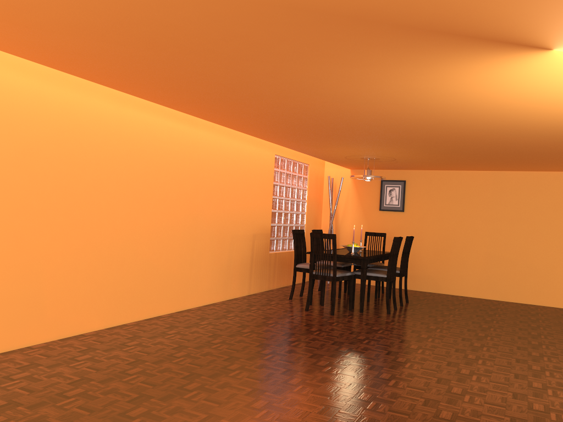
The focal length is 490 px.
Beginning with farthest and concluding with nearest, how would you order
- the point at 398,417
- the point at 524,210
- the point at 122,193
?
the point at 524,210, the point at 122,193, the point at 398,417

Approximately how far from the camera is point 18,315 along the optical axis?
3117mm

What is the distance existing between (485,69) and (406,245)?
3.43m

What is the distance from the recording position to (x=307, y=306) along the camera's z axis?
16.3ft

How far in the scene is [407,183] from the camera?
23.1 feet

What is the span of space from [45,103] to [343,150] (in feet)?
10.4

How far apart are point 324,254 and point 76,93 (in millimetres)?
2889

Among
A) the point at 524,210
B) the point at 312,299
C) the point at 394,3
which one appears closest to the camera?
the point at 394,3

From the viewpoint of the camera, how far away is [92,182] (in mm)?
3593

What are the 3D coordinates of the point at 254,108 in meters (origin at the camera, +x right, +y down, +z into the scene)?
(-0.19, -0.74, 3.52)

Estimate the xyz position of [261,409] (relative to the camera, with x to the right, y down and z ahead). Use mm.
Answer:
(-96, 973, 2394)

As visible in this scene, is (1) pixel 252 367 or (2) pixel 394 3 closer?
(2) pixel 394 3

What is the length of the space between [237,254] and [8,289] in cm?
269

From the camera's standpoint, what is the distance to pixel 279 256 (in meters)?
6.37

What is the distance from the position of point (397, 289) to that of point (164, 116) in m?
4.27

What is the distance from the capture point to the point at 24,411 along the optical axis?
220cm

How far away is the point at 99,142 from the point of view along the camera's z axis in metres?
3.63

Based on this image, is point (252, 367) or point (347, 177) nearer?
point (252, 367)

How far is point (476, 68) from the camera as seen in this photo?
2344mm

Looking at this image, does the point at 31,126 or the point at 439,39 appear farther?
the point at 31,126

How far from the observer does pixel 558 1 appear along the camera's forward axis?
1606mm

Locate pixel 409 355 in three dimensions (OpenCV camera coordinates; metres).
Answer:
(0.92, 1.04, 3.51)

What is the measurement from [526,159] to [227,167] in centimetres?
321
